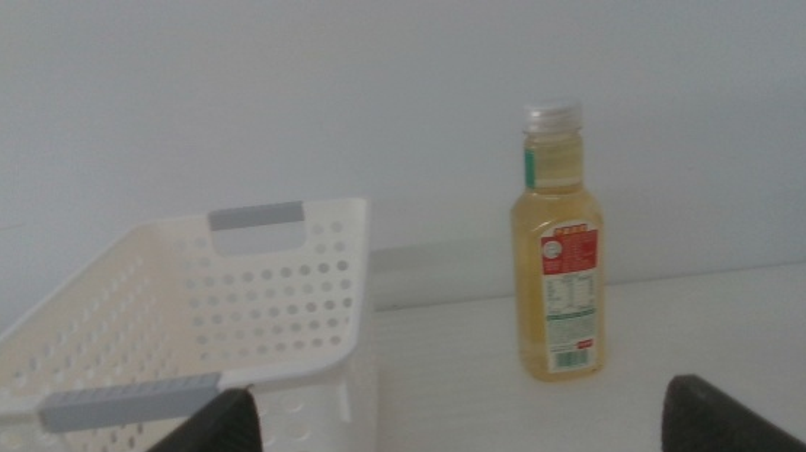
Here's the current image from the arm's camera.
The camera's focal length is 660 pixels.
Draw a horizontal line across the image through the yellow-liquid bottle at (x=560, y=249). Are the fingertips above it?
No.
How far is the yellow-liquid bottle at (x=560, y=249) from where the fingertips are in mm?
336 millimeters.
